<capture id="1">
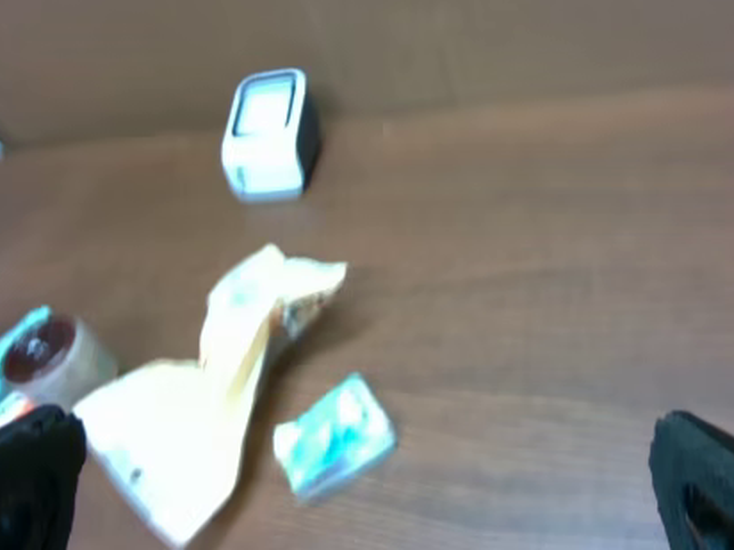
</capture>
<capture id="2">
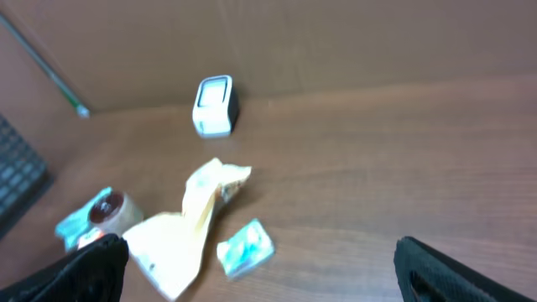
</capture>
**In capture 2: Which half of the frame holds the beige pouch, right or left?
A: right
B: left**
B

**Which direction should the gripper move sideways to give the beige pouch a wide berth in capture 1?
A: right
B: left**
A

